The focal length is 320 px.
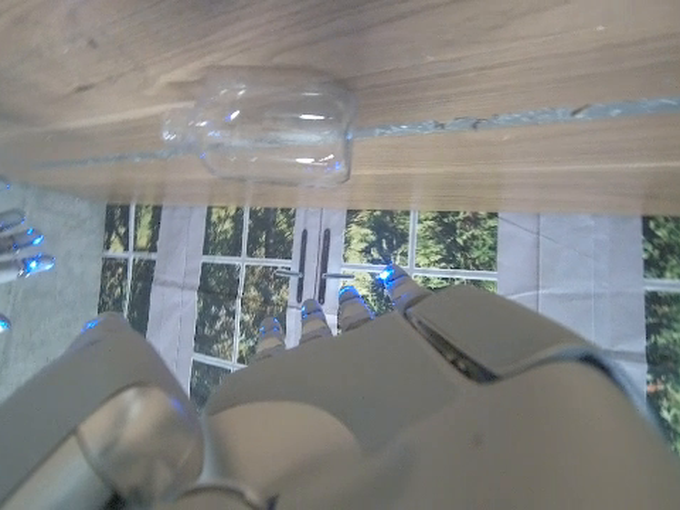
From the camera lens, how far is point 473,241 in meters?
0.490

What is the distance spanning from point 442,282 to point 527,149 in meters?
0.241

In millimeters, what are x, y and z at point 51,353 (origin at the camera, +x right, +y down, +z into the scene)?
(-714, 224, 695)

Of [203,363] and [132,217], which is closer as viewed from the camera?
[203,363]

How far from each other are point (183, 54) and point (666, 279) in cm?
54.2

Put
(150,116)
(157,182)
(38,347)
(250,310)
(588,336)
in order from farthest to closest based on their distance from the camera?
(38,347) > (250,310) > (157,182) > (588,336) > (150,116)

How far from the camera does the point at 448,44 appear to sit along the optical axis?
17.6cm

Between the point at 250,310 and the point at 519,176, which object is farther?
the point at 250,310

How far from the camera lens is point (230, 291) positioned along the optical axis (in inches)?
24.65

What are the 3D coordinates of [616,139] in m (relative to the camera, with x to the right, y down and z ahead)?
(0.198, -0.077, 0.260)

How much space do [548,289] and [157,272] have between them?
0.752 meters

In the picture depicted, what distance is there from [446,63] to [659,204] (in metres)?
0.344

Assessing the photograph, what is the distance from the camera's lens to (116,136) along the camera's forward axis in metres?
0.330

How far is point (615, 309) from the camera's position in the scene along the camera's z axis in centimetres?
42.9

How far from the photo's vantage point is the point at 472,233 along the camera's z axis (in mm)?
492

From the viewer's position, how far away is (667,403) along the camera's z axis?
40.2 centimetres

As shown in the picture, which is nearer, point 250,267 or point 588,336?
point 588,336

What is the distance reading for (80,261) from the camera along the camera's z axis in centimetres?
74.6

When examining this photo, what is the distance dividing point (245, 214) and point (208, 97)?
0.416 meters

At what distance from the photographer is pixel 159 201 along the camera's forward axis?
0.669 m

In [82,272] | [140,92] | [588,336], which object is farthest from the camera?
[82,272]

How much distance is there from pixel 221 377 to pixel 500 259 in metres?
0.530

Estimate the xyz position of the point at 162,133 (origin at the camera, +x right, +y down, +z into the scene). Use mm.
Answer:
(-186, -116, 312)
